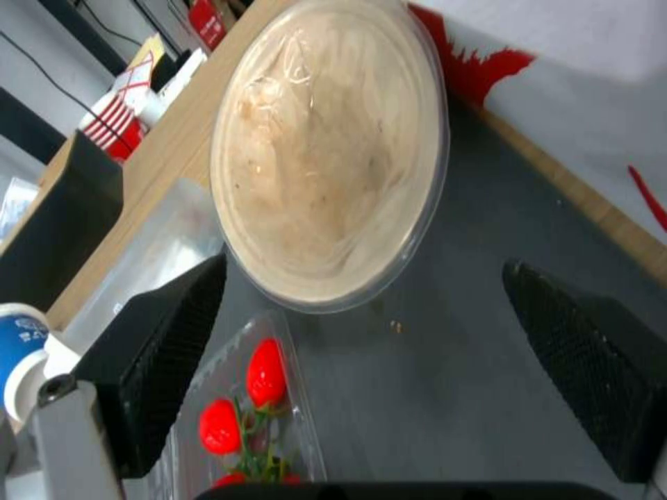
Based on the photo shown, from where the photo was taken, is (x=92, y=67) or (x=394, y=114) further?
(x=92, y=67)

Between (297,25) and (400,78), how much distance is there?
0.388 feet

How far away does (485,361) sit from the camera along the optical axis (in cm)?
17.6

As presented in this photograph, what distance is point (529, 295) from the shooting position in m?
0.104

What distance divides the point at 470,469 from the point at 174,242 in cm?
24.4

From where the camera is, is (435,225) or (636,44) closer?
(636,44)

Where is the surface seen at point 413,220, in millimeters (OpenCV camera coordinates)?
(35, -11, 151)

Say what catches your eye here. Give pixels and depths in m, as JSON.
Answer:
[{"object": "tan round bowl", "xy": [326, 153], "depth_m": 0.269}]

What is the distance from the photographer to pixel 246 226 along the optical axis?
0.710 ft

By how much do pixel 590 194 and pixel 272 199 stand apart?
0.195 m

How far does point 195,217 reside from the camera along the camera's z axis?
288 millimetres

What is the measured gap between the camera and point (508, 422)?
0.162 metres

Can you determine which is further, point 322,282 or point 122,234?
point 122,234

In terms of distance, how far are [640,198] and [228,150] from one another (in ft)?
0.793

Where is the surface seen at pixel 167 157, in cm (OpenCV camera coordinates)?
(-23.3, -10.2, 47.0)

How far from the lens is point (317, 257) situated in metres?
0.190

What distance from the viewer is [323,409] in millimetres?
213

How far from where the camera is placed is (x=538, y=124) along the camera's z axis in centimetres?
16.0
